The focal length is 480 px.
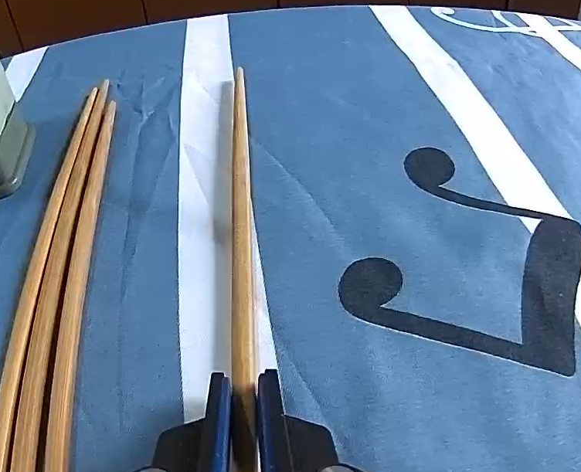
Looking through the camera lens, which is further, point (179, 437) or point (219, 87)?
point (219, 87)

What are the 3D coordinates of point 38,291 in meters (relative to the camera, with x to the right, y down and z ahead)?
(-0.088, 0.019, 0.150)

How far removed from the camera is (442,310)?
14.9cm

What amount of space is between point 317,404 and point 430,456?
0.116 ft

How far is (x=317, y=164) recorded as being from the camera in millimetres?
199

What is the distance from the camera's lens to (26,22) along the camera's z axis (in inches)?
44.11

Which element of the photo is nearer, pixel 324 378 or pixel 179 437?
pixel 179 437

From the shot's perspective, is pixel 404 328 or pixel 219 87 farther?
pixel 219 87

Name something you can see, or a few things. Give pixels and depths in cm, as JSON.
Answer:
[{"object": "single chopstick", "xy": [243, 246], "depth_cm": 16.5}]

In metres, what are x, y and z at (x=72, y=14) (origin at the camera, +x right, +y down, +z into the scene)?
(-0.602, -0.645, 1.151)

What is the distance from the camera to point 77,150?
0.203 meters

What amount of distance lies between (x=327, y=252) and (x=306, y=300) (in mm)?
22

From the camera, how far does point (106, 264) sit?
164mm

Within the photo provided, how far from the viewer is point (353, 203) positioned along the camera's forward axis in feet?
0.601

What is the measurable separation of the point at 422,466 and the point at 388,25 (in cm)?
28.3

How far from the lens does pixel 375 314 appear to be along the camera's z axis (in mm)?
148

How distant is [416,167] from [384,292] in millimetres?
69

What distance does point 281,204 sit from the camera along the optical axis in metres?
0.183
